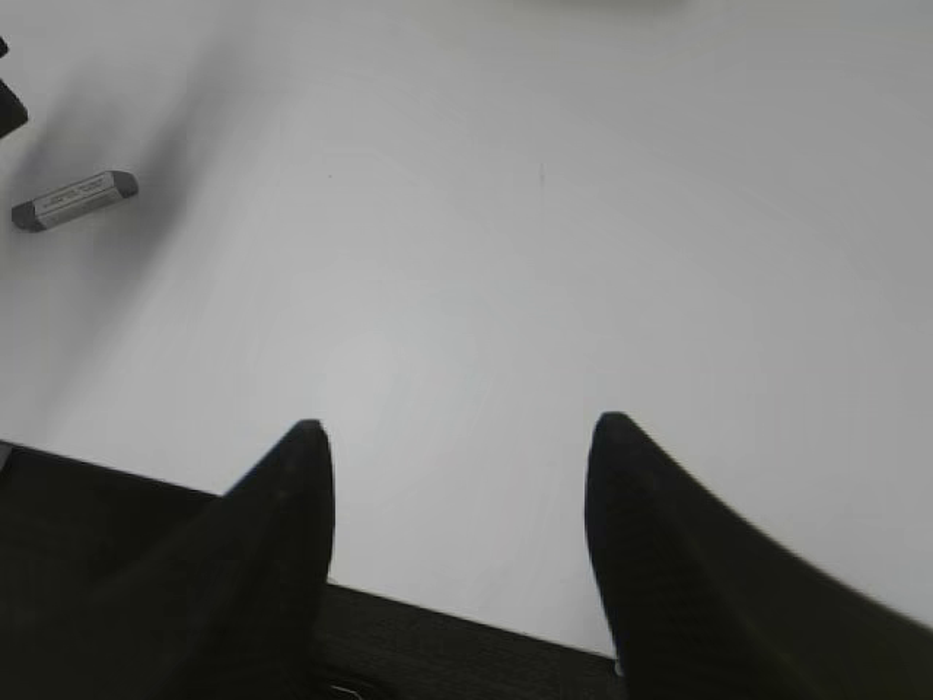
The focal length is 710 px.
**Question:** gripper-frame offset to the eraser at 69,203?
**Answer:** The gripper should go 21.3 centimeters left, 3.2 centimeters down and 30.0 centimeters forward.

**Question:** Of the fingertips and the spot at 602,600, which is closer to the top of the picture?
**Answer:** The fingertips are nearer the top of the picture than the spot at 602,600.

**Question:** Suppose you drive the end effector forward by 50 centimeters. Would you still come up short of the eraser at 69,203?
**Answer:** No.

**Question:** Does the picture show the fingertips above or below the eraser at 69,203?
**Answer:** In the picture, the fingertips are below the eraser at 69,203.

